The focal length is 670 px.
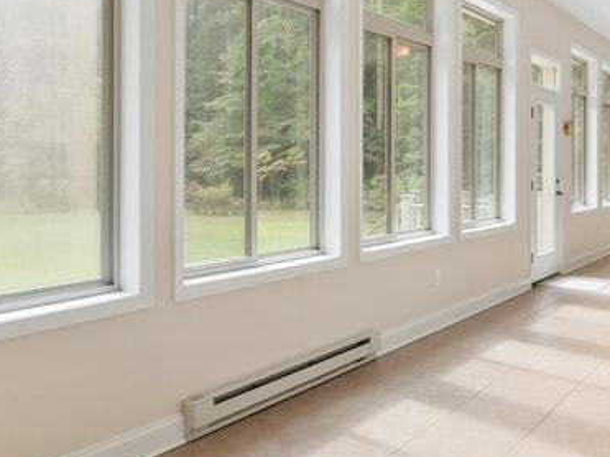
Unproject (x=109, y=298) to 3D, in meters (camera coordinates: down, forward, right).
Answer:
(0.28, 2.87, -0.80)

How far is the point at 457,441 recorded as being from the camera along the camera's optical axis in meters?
3.13

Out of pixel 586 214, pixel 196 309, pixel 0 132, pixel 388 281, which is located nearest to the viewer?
pixel 0 132

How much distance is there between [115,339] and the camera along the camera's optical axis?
289 cm

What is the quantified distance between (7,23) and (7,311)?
3.61 ft

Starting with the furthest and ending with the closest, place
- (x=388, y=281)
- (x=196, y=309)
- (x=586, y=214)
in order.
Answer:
(x=586, y=214) > (x=388, y=281) > (x=196, y=309)

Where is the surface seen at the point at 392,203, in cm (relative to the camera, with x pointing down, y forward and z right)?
(-19, 486, 64)

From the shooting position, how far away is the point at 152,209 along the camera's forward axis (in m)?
2.98

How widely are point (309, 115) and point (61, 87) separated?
162 cm

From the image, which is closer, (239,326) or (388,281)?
(239,326)

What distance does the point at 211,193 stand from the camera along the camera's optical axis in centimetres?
346

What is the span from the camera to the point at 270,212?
383 centimetres

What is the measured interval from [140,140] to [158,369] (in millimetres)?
1005

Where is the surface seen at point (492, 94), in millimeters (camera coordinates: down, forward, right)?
(-1286, 6227, 1803)

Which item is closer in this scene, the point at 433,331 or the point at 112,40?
the point at 112,40

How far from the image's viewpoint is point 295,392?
3.73m

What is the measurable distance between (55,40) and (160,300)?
1186mm

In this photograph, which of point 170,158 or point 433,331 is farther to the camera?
point 433,331

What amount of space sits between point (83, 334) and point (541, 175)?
5878 millimetres

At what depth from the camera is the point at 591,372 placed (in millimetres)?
4070

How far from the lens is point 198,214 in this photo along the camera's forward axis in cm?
338

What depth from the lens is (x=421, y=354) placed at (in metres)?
4.49

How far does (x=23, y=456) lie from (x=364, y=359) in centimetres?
214
